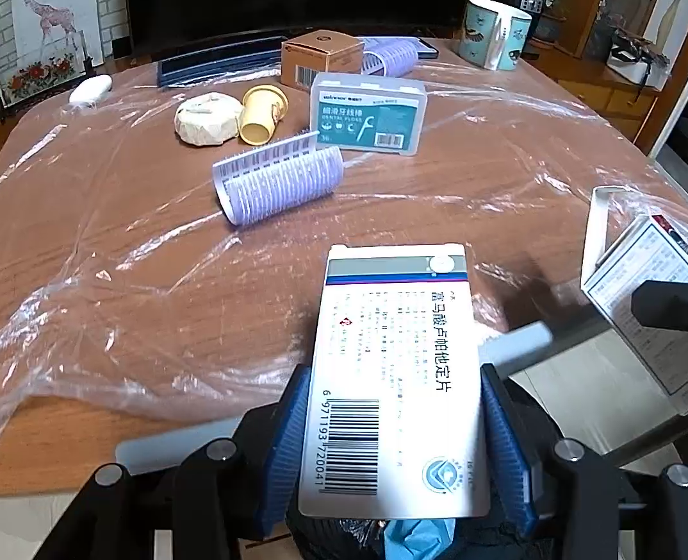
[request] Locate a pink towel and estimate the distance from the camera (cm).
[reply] The camera can't see the pink towel from here.
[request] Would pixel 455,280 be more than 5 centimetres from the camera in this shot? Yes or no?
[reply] yes
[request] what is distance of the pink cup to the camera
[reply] I can't answer that: there isn't a pink cup in the photo.
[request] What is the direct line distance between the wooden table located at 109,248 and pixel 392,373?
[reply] 19.5 centimetres
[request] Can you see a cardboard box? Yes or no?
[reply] yes
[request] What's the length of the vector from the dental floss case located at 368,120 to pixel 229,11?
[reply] 114.9 centimetres
